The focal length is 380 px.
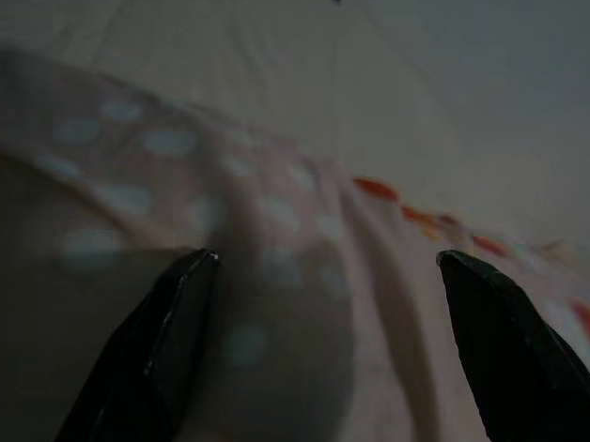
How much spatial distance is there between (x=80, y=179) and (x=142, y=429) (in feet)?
0.229

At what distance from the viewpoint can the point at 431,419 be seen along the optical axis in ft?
0.388

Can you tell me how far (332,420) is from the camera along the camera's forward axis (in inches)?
3.82

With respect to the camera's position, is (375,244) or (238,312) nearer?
(238,312)

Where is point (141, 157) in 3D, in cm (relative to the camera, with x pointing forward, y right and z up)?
(12.0, -4.9, 2.0)

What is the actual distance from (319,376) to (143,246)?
6.0 centimetres

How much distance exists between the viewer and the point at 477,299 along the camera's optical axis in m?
0.088

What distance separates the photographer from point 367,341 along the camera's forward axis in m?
0.117

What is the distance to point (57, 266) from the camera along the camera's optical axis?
9.6 cm

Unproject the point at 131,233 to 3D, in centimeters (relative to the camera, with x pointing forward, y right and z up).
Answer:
(10.3, -4.5, -0.3)

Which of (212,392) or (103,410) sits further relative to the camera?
(212,392)

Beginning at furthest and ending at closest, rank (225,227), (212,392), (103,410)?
(225,227) > (212,392) > (103,410)

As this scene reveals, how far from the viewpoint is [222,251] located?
0.376 feet

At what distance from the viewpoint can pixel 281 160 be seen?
0.148m

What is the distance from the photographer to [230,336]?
0.329 ft

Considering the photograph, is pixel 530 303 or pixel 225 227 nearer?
pixel 530 303

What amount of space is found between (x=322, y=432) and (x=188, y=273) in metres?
0.052

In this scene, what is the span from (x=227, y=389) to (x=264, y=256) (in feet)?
0.132

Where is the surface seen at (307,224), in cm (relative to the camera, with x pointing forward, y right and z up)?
(13.4, 0.4, -0.2)

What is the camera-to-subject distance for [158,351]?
0.226 ft

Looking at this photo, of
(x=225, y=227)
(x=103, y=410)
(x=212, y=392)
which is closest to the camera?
(x=103, y=410)

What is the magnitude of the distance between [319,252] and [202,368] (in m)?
0.055

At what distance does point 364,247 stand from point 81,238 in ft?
0.306
